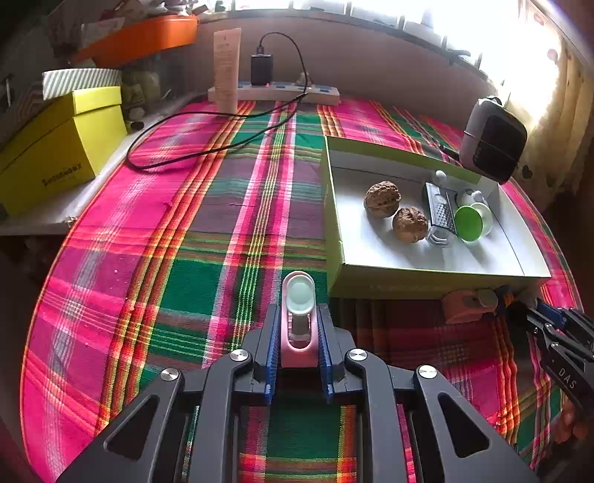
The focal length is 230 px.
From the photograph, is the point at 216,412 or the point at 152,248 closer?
the point at 216,412

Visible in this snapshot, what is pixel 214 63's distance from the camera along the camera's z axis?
0.24 metres

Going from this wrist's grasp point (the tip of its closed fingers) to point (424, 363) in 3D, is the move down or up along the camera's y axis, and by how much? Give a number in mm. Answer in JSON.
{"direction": "down", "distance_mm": 33}

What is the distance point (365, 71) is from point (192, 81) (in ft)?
1.42

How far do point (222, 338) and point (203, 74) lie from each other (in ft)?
1.95

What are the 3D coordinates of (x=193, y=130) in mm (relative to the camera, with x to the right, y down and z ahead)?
(-144, -172, 264)

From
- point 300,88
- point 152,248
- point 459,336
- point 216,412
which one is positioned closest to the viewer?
point 216,412

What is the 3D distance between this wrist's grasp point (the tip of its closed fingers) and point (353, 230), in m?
0.08

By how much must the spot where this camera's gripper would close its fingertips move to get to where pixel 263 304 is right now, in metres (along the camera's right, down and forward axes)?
(-0.019, -0.005, 0.001)

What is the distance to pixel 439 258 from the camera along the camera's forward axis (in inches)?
6.36

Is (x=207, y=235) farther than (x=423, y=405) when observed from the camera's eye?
Yes

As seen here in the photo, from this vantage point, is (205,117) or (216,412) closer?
(216,412)

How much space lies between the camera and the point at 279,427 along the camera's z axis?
9.1 centimetres

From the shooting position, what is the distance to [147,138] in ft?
0.83

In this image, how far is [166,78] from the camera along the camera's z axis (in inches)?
12.56

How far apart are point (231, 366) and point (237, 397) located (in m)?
0.01

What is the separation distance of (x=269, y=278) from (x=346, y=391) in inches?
3.51

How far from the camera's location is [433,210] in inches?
6.47

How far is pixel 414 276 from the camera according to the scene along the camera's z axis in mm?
112

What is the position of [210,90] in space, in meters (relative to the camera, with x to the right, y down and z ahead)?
(-0.170, -0.319, 0.343)

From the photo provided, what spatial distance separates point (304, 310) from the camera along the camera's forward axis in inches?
4.31

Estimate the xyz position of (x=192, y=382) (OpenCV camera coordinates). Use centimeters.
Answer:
(-3.8, 4.7, 6.7)

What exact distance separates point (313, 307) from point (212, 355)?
0.06 metres

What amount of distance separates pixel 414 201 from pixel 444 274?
4.47 inches

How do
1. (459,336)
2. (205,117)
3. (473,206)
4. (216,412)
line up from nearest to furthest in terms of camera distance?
(216,412) < (459,336) < (473,206) < (205,117)

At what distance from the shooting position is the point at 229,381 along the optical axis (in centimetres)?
6.4

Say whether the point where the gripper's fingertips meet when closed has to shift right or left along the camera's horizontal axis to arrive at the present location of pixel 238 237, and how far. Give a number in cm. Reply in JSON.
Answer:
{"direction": "left", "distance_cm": 4.2}
